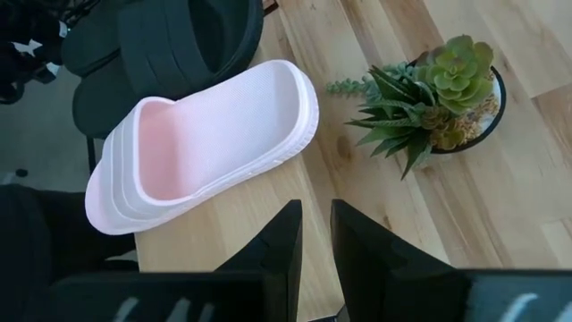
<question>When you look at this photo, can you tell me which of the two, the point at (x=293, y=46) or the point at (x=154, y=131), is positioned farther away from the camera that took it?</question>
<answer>the point at (x=293, y=46)</answer>
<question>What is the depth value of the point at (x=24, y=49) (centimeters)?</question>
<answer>about 58.6 cm</answer>
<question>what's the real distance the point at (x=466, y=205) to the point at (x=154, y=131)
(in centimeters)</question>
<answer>about 31.9 cm</answer>
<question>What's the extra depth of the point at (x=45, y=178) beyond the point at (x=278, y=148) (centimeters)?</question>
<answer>about 198.9 cm</answer>
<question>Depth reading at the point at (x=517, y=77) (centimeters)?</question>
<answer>about 30.7 cm</answer>
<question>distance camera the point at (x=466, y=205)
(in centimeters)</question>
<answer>about 30.8 cm</answer>
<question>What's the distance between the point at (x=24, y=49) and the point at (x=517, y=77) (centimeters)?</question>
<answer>about 84.6 cm</answer>
